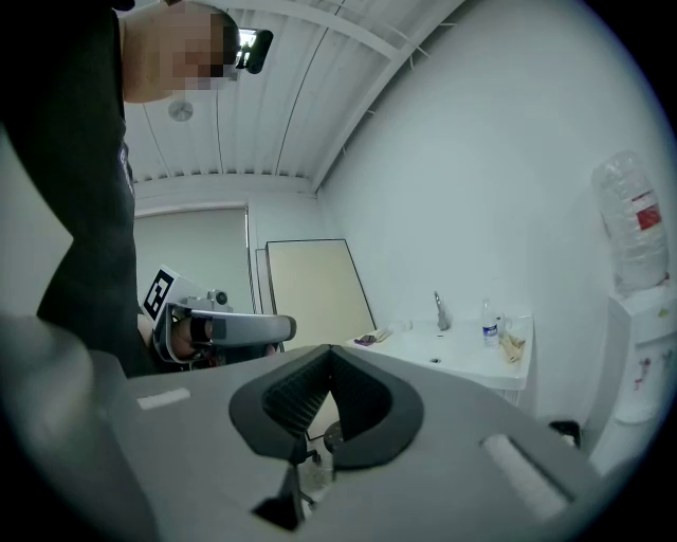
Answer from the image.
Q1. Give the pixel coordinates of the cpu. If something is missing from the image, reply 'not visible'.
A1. not visible

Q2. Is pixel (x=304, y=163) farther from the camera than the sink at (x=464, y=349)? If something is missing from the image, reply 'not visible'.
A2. Yes

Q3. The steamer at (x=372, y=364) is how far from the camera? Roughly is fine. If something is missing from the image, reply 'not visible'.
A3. not visible

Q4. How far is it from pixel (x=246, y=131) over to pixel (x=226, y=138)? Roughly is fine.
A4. ~0.2 m

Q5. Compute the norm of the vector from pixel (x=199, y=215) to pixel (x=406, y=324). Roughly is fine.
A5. ~2.6 m

